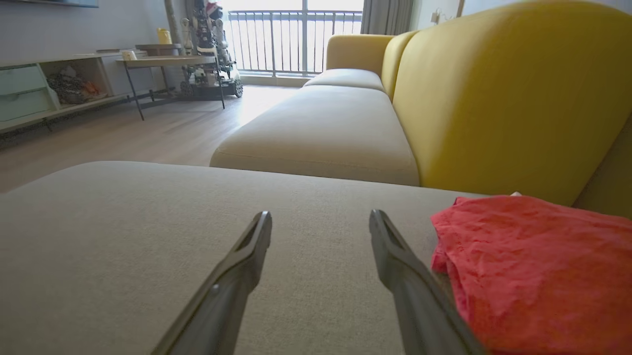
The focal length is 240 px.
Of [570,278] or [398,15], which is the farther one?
[398,15]

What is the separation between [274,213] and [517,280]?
26.1 centimetres

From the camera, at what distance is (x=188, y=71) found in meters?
2.774

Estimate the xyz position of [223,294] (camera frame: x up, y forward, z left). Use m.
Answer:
(-0.028, 0.068, 0.026)

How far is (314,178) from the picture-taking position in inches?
16.95

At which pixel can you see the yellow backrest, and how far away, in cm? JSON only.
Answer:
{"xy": [493, 89], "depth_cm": 44.8}

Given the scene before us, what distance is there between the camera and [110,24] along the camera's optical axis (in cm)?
224.9

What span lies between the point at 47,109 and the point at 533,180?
8.937 feet

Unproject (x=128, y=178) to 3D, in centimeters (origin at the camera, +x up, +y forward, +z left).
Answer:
(3.2, 42.0, 32.7)

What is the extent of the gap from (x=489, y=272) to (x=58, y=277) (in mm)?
409

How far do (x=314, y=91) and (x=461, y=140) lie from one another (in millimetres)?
947

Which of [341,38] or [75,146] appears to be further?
[341,38]

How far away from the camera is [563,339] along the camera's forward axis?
0.158 m

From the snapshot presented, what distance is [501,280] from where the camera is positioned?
0.194 meters

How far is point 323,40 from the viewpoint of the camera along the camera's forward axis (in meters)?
3.390

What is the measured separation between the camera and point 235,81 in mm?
2861

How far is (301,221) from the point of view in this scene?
0.312 meters

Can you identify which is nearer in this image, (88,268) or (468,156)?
(88,268)
